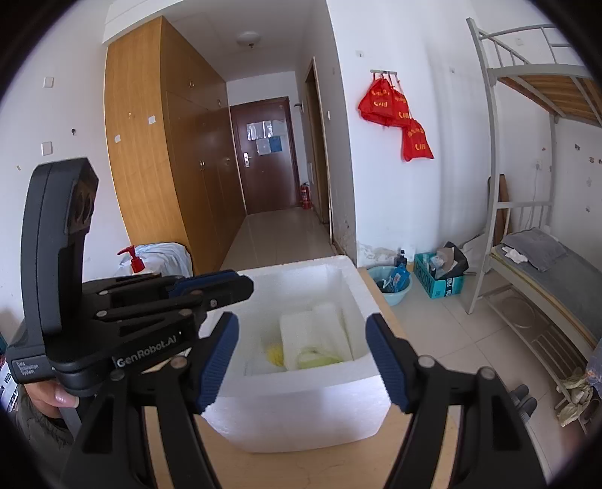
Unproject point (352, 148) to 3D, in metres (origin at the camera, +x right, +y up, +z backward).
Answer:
(0.334, 0.701, -1.367)

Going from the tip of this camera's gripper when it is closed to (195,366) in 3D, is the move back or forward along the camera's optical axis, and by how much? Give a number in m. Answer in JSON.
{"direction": "back", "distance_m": 0.058}

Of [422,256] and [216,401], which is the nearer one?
[216,401]

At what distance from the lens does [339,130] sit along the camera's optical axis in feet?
4.985

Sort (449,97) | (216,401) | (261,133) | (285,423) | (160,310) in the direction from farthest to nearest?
(261,133)
(449,97)
(285,423)
(216,401)
(160,310)

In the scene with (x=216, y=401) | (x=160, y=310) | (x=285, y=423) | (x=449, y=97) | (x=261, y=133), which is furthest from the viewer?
(x=261, y=133)

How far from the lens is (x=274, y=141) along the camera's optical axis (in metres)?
3.613

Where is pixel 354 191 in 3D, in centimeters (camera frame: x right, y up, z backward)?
(36.0, 43.8, -149.8)

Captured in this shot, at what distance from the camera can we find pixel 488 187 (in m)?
1.526

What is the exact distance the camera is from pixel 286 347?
26.7 centimetres

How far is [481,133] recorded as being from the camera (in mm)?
1308

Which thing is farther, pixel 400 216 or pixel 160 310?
pixel 400 216

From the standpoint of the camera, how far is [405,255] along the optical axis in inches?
69.15

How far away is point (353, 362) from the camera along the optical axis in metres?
0.149

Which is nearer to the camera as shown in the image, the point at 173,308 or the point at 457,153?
the point at 173,308

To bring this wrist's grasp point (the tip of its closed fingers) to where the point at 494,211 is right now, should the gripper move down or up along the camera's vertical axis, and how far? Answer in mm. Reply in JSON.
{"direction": "up", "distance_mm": 280}

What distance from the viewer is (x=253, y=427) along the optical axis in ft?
0.521

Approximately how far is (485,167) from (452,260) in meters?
0.957

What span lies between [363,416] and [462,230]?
2.102m

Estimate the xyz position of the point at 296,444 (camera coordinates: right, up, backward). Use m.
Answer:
(-0.005, -0.203, -0.188)

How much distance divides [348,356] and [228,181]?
3280mm

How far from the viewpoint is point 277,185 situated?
3951mm

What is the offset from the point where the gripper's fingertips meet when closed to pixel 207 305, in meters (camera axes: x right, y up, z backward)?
(-0.060, 0.005, -0.006)

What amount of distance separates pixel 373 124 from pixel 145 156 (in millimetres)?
1652

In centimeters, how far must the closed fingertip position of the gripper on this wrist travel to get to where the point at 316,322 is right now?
16.2

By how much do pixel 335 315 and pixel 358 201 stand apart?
1.383 m

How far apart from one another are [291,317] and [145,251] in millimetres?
1763
